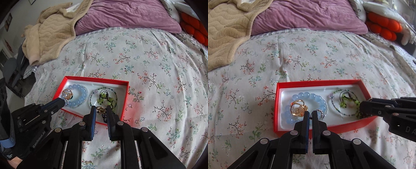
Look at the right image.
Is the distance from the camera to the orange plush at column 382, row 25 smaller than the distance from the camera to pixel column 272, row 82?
no
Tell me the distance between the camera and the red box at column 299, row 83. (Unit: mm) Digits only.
178
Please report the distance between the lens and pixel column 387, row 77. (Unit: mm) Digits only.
285
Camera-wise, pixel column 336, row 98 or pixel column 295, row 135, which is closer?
pixel column 295, row 135
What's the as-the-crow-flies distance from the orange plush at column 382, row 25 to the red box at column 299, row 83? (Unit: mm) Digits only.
889
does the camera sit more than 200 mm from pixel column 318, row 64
yes
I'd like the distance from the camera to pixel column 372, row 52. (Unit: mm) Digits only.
358
